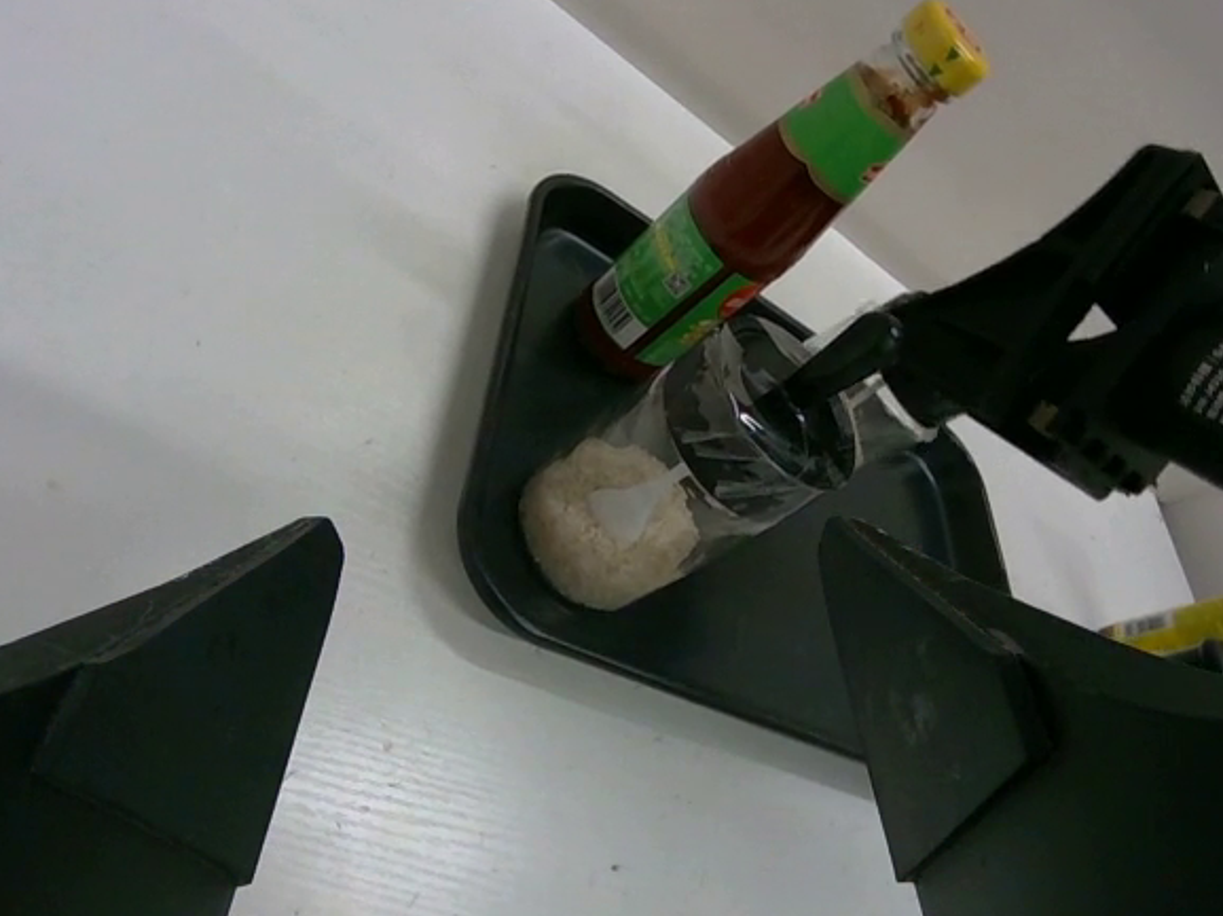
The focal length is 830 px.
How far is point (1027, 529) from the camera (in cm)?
59.4
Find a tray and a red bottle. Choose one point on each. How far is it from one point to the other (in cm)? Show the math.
Tray: at (737, 639), depth ≈ 35.3 cm
Red bottle: at (747, 221), depth ≈ 31.4 cm
Offset in the image plane ≈ 16.9 cm
Depth offset = 35.3 - 31.4 = 3.9 cm
Total distance = sqrt(offset in the image plane^2 + depth offset^2) = sqrt(16.9^2 + 3.9^2) = 17.3 cm
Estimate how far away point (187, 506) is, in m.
0.238
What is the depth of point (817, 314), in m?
0.546
